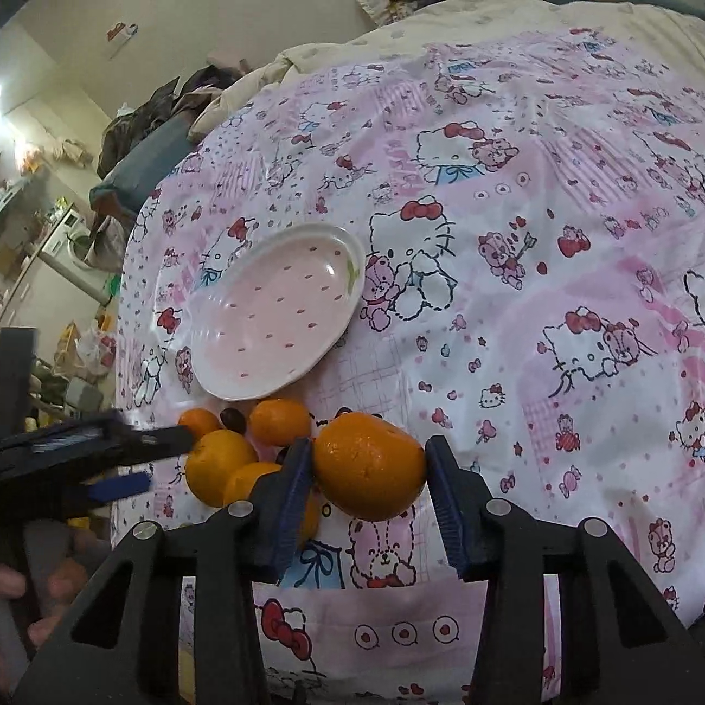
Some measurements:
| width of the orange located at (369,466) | 4.1 cm. |
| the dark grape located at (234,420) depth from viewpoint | 26.7 cm. |
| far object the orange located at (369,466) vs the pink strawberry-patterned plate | The pink strawberry-patterned plate. |
